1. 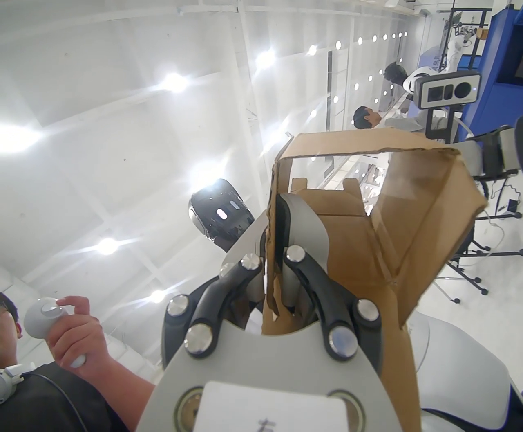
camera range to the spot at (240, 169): 15 ft
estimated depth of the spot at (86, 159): 9 ft
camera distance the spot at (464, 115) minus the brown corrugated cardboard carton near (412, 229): 3 ft
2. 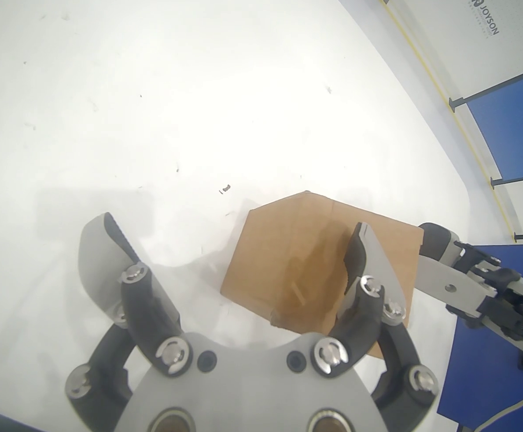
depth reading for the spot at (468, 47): 6 ft
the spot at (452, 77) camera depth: 7 ft
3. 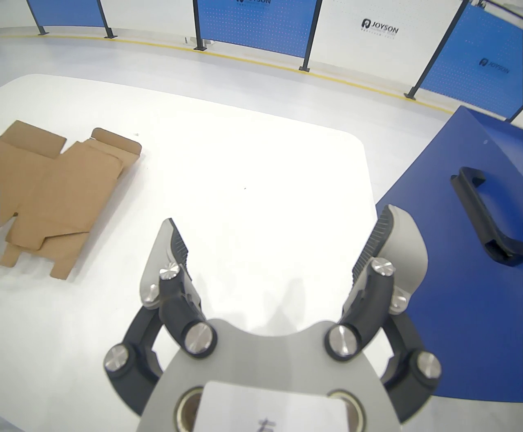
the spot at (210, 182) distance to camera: 1 ft
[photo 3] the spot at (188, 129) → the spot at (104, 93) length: 1 ft
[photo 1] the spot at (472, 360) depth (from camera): 1 ft
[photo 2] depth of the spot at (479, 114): 8 ft
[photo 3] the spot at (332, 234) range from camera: 1 ft
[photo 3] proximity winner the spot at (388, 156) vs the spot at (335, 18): The spot at (388, 156)
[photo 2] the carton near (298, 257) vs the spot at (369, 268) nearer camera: The spot at (369, 268)
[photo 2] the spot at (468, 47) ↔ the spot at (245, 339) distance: 11 ft
